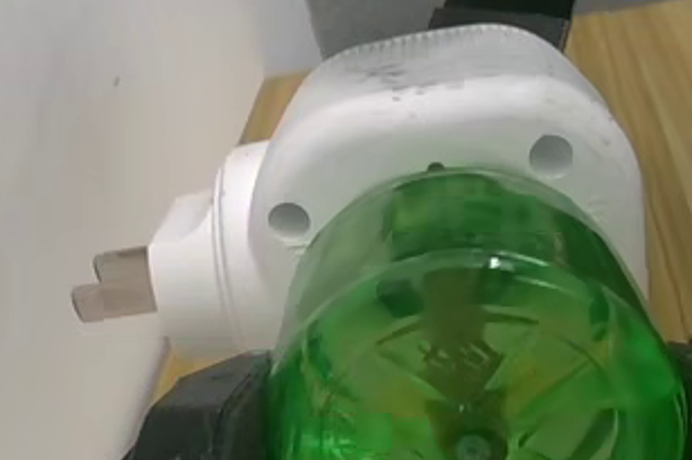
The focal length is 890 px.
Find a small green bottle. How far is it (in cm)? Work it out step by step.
Position in the image: (478, 427)
Edge pixels: (271, 385), (679, 385)
Size in the image = 679 − 271 = 408 px
Actual size ≈ 3.9 cm
Distance from the camera = focal length × actual size ÷ size in the image = 890 × 3.9 ÷ 408 = 8.5 cm
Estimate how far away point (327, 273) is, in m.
0.09
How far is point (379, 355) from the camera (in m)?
0.08
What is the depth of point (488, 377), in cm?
8.4
